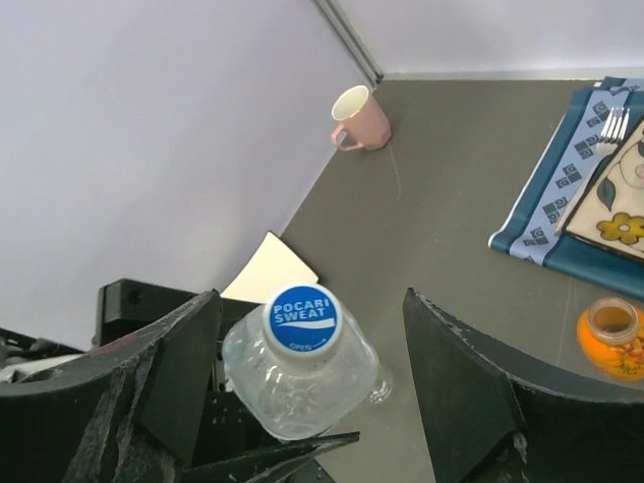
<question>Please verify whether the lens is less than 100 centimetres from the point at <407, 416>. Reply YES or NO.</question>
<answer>YES</answer>
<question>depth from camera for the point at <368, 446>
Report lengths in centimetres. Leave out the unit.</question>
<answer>53.8</answer>
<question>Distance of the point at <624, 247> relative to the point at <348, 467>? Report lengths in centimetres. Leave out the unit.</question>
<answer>44.3</answer>
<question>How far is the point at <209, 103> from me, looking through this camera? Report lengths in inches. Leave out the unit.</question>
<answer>29.8</answer>
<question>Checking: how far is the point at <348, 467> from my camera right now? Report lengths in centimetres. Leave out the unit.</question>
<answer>54.0</answer>
